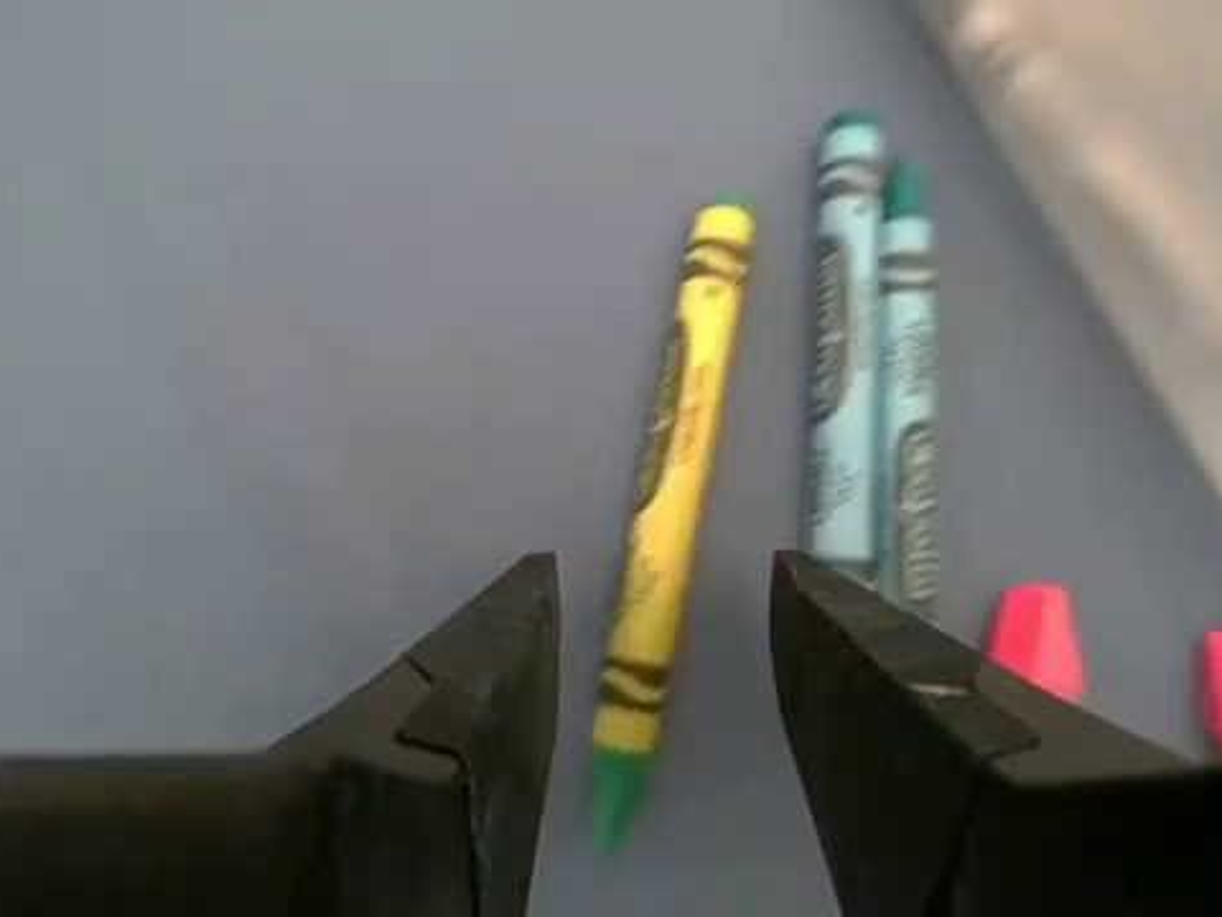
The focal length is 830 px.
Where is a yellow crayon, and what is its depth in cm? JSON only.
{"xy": [675, 434], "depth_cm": 11.5}
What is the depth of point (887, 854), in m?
0.074
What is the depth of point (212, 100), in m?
0.121
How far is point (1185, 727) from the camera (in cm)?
12.6
